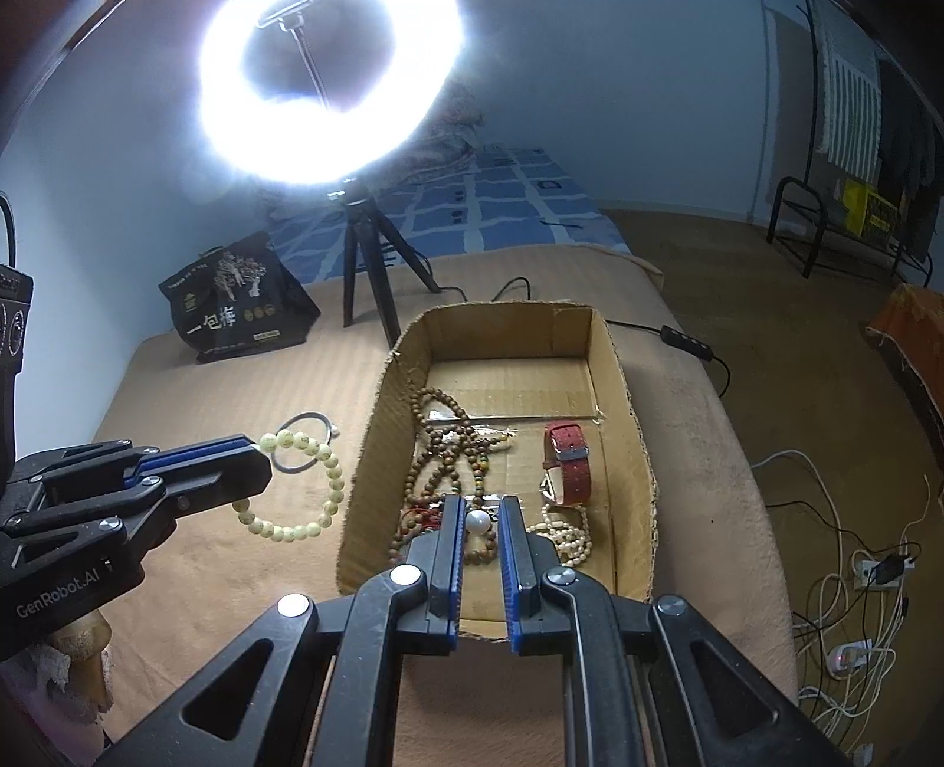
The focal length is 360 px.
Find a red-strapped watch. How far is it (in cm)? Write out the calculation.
Position in the image: (565, 446)
Endpoints: (562, 421), (569, 505)
Apparent span = √((569 − 562)² + (505 − 421)²) = 84 px
Real span ≈ 5.2 cm
Distance from the camera = focal length × real span ÷ apparent span = 360 × 5.2 ÷ 84 = 22.3 cm
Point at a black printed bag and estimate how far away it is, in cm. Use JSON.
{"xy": [237, 302], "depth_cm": 40.4}
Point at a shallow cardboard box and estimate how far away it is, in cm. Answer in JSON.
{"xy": [523, 366], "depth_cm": 34.1}
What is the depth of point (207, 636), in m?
0.200
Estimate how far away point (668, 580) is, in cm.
20.5
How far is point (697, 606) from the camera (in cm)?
18.7
